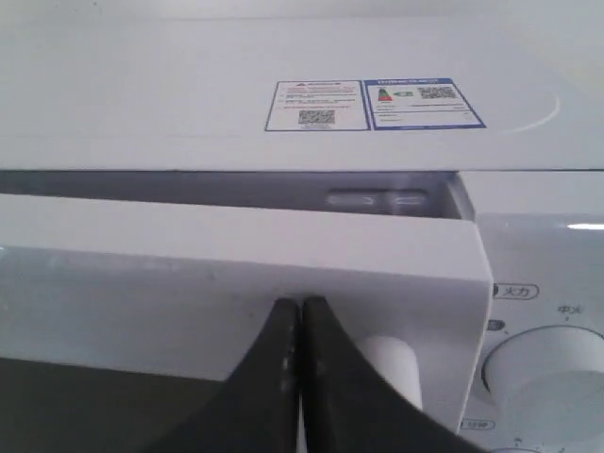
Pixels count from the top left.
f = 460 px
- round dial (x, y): (553, 363)
